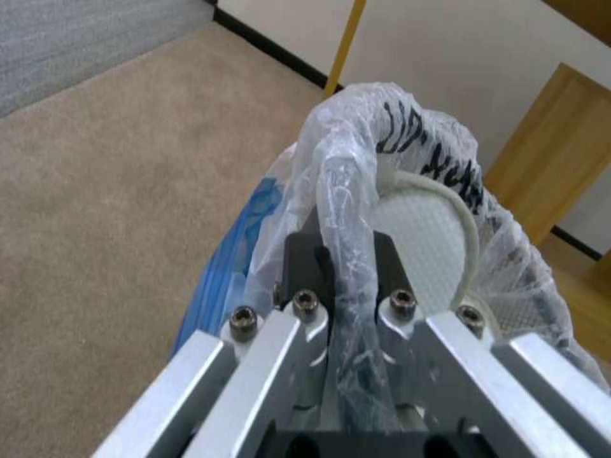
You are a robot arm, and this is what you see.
Determine whether pixel 373,98 is located at a distance greater than 10 cm from the camera. Reply YES or NO.

YES

What's the distance from my viewpoint to pixel 91,392 (centimeters)?

38.2 cm.

I'm trying to tell which is farther from the camera, pixel 107,243 or pixel 184,121.

Pixel 184,121.

Is pixel 305,53 further away from the camera than pixel 343,152? Reply YES or NO.

YES

Quick one: depth of pixel 597,172 (centimeters)?

Estimated at 74.5 cm.

